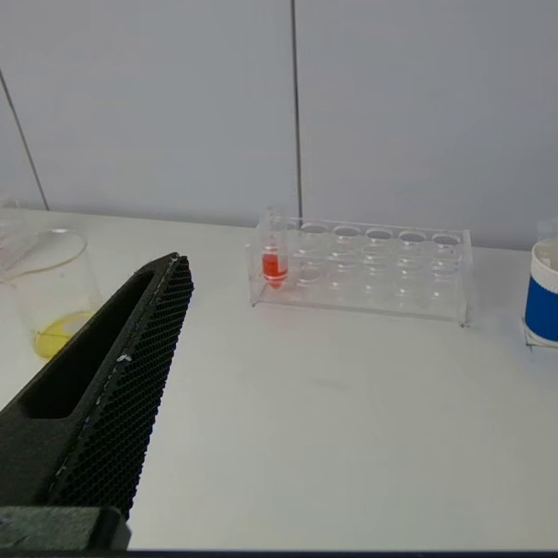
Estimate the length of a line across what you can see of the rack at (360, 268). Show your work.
True span: about 25.4 cm
Opposite edges: (246, 255), (471, 278)
Apparent span = sqrt((471 - 246)^2 + (278 - 255)^2) = 226 px
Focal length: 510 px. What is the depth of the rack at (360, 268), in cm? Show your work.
Distance = focal length * true span / apparent span = 510 * 25.4 / 226 = 57.3 cm
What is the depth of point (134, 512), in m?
0.358
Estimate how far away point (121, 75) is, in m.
0.635
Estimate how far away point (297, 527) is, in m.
0.350
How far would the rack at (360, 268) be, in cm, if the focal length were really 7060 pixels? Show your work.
Distance = focal length * true span / apparent span = 7060 * 25.4 / 226 = 793.5 cm
